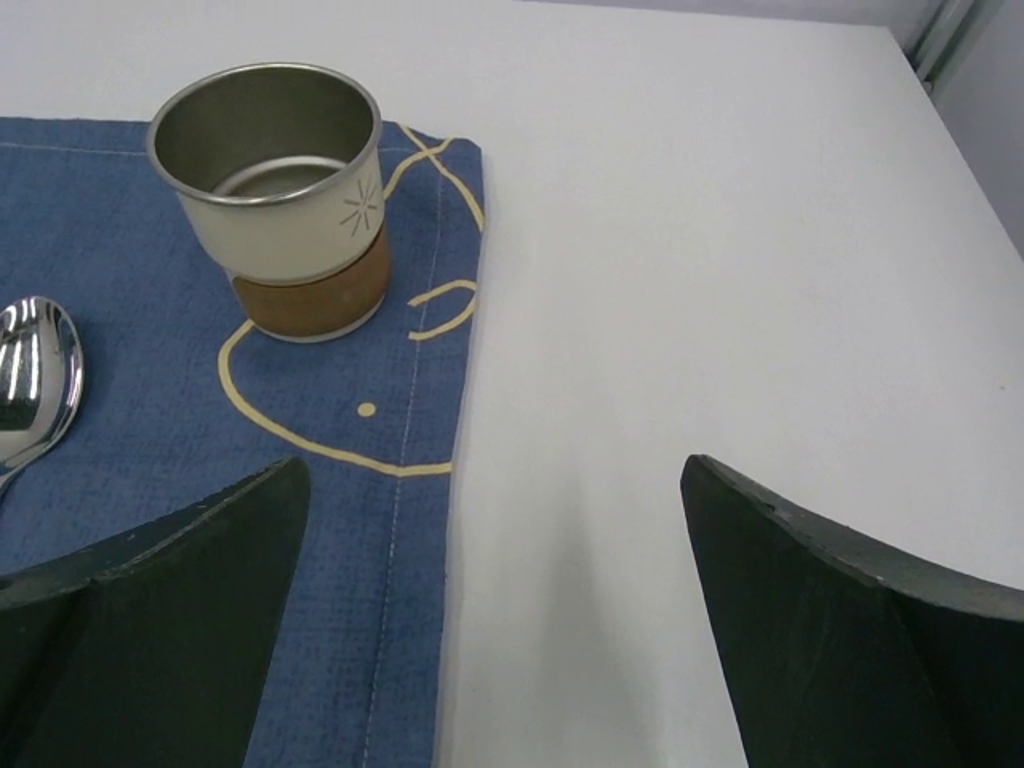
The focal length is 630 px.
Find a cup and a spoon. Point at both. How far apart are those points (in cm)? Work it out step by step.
Cup: pixel (280, 178), depth: about 25.7 cm
Spoon: pixel (36, 376), depth: about 22.7 cm
Gap across the image: about 11.4 cm
Depth gap = 25.7 - 22.7 = 3.0 cm
Total distance = sqrt(gap across the image^2 + depth gap^2) = sqrt(11.4^2 + 3.0^2) = 11.8 cm
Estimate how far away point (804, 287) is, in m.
0.298
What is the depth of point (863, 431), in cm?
25.6
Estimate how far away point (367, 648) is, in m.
0.198
